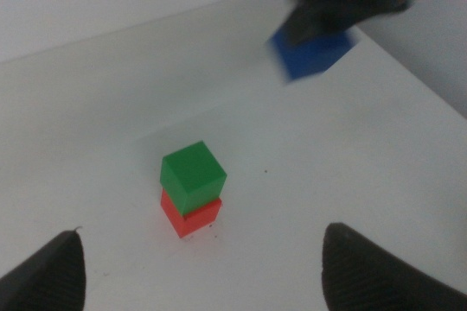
is the green cube thinner than 100 millimetres across
=> Yes
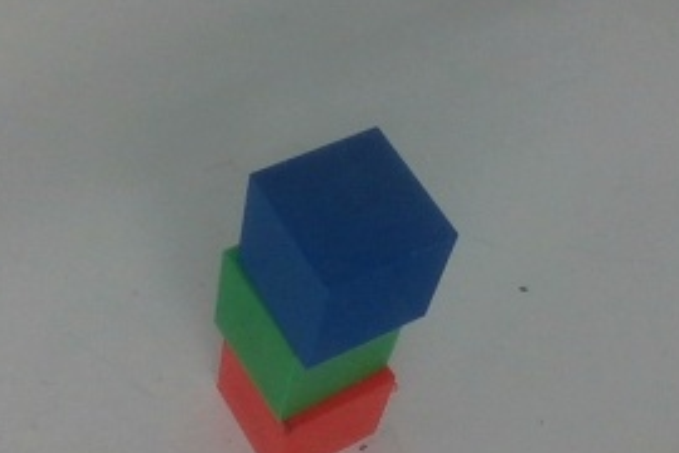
is the blue cube seen at x=345, y=227 thinner than 40 millimetres across
=> No
